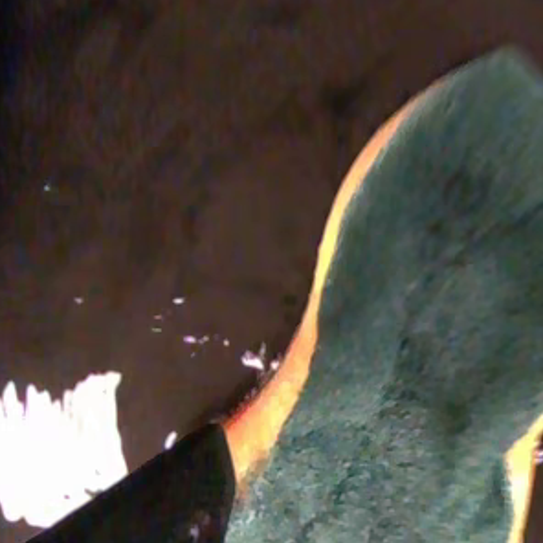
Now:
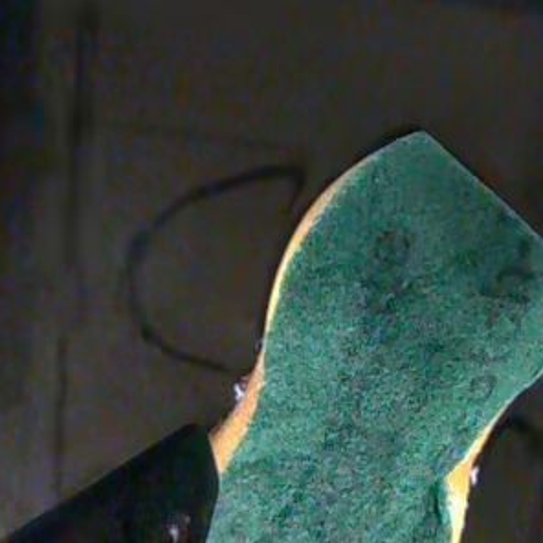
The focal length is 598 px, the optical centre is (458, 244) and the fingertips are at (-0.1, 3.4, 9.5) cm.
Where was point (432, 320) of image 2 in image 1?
[509, 277]
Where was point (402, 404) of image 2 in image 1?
[470, 374]
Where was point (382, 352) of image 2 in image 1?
[450, 312]
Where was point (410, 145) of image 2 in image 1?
[493, 63]
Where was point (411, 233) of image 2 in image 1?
[490, 172]
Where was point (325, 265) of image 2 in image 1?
[389, 209]
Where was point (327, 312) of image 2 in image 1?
[389, 264]
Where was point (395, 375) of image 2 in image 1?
[463, 339]
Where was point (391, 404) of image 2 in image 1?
[457, 373]
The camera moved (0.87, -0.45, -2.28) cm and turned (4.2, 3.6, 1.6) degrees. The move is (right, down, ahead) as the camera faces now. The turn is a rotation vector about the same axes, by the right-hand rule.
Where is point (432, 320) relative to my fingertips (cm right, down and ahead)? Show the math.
In image 1: (509, 277)
Lens distortion: small
Corrected for the turn = (509, 277) rotated by (-4.2, -3.6, -1.6) degrees = (473, 320)
Parallax in x = 473 − 432 = 41 px
Pixels from centre = 473 − 458 = 15 px
Depth = (focal length × move right − pixels from centre × move ahead) ÷ parallax = (598 × 0.87 − 15 × (-2.28)) ÷ 41 = (520.26 − (-34.2)) ÷ 41 = 554.46 ÷ 41 = 13.5 cm
Right of the camera = (x − centre x) × depth ÷ focal length = (432 − 458) × 13.5 ÷ 598 = -0.6 cm
Down from the camera = (y − centre y) × depth ÷ focal length = (320 − 244) × 13.5 ÷ 598 = 1.7 cm
From the fingertips = (right, down, depth) − fingertips = (-0.6, 1.7, 13.5) − (-0.1, 3.4, 9.5) = (-0.5, -1.7, 4.0) cm
Between the fingers? no
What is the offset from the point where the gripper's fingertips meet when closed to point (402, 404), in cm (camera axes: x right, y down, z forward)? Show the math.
In image 1: (470, 374)
Lens distortion: small
Corrected for the turn = (470, 374) rotated by (-4.2, -3.6, -1.6) degrees = (437, 421)
Parallax in x = 437 − 402 = 35 px
Pixels from centre = 437 − 458 = -21 px
Depth = (focal length × move right − pixels from centre × move ahead) ÷ parallax = (598 × 0.87 − (-21) × (-2.28)) ÷ 35 = (520.26 − 47.88) ÷ 35 = 472.38 ÷ 35 = 13.5 cm
Right of the camera = (x − centre x) × depth ÷ focal length = (402 − 458) × 13.5 ÷ 598 = -1.3 cm
Down from the camera = (y − centre y) × depth ÷ focal length = (404 − 244) × 13.5 ÷ 598 = 3.6 cm
From the fingertips = (right, down, depth) − fingertips = (-1.3, 3.6, 13.5) − (-0.1, 3.4, 9.5) = (-1.2, 0.2, 4.0) cm
Between the fingers? no
